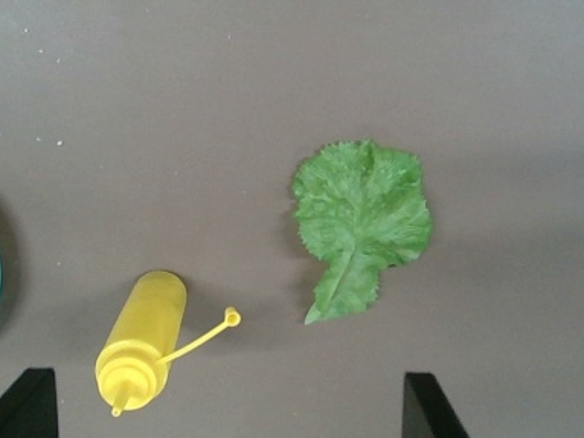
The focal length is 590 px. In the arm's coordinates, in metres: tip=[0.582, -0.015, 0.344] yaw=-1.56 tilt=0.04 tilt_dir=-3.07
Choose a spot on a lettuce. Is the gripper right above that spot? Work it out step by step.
Lettuce: at (363, 208)
Going straight down, the gripper lands at: (257, 176)
Offset right in the picture ≈ 0.090 m
Offset up in the picture ≈ -0.026 m
Picture right, in the arm's axes = (cos(yaw), sin(yaw)) = (cos(-1.56), sin(-1.56)) = (0.011, -1.000)
Picture up, in the arm's axes = (-sin(yaw), cos(yaw)) = (1.000, 0.011)
Move = offset right × picture right + offset up × picture up = 0.090 × (0.011, -1.000) + (-0.026) × (1.000, 0.011) = (-0.025, -0.090) m
Goal = tip + move = (0.582, -0.015) + (-0.025, -0.090) = (0.557, -0.105) m
Distance to move = √((-0.025)² + (-0.090)²) = 0.093 m
Lined up (within 0.02 m)? 0.093 ≥ 0.02, so no
